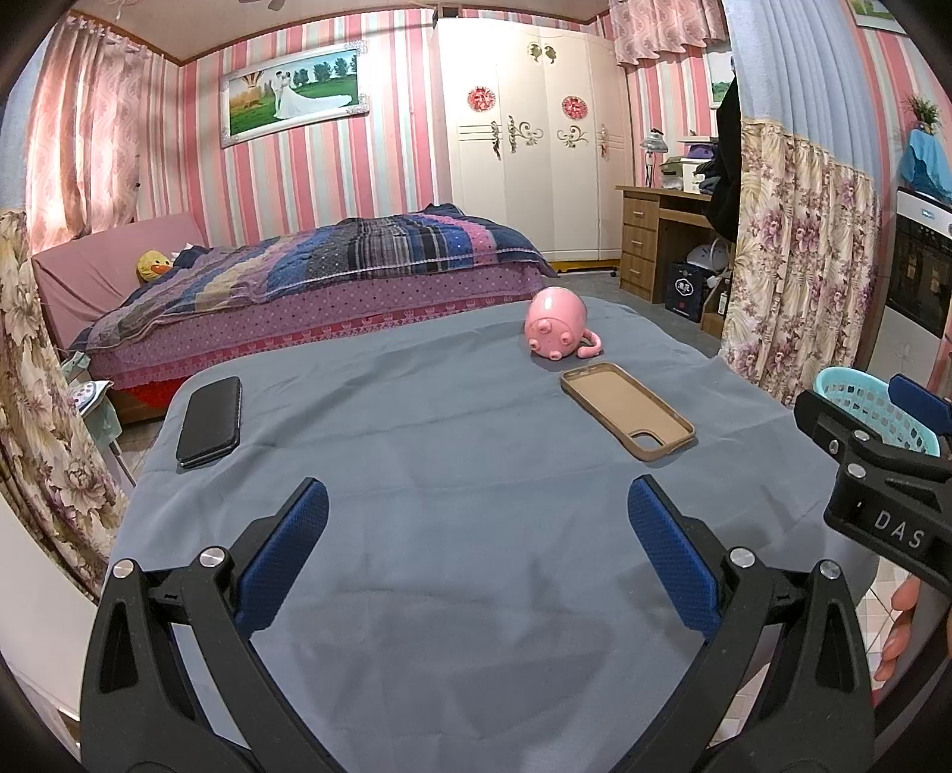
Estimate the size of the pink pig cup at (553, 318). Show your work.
Real size ≈ 8.7 cm
Edges: (541, 291), (570, 354)
Size in pixels = √((570 − 541)² + (354 − 291)²) = 69 px
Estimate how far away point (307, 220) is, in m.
2.698
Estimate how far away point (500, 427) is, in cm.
33.4
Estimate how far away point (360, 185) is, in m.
2.685
